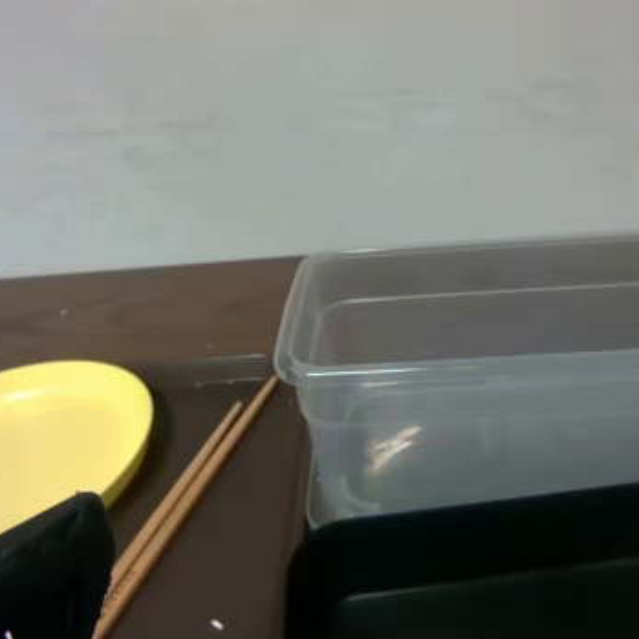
[request] If the camera panned left, would the yellow plate at (24, 438)'s distance from the centre of the view grow?
[reply] no
[request] To find the yellow plate at (24, 438) in a copy of this photo flipped top-to-bottom, should you look on the right or left?
[reply] left
